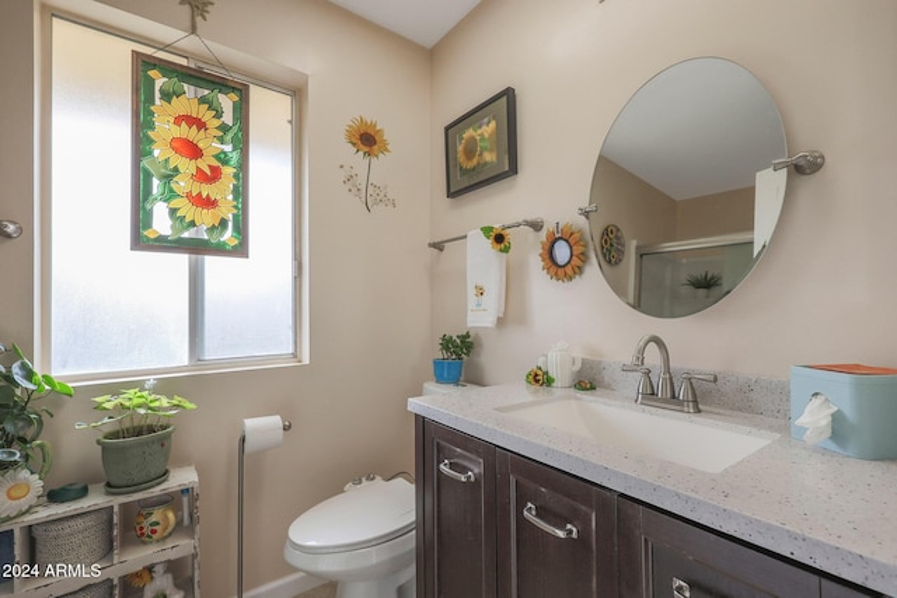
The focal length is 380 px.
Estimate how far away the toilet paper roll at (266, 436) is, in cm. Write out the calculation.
Opposite edges: (243, 433), (284, 433)
Physical size ≈ 15.4 cm
Apparent size = 284 − 243 = 41 px
Depth = focal length × physical size ÷ apparent size = 380 × 15.4 ÷ 41 = 142.7 cm
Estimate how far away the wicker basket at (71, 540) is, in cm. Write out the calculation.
Opposite edges: (32, 549), (112, 533)
Physical size ≈ 23.2 cm
Apparent size = √((112 − 32)² + (549 − 533)²) = 82 px
Depth = focal length × physical size ÷ apparent size = 380 × 23.2 ÷ 82 = 107.5 cm
